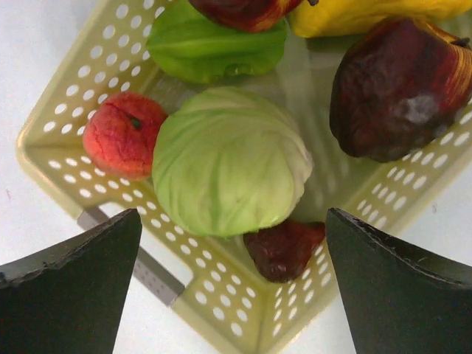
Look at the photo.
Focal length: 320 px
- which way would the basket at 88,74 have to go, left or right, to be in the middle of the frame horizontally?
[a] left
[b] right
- b
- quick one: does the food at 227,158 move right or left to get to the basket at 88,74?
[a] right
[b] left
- b
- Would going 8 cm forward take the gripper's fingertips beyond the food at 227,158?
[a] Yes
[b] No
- a
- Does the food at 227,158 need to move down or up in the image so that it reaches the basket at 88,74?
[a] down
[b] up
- b
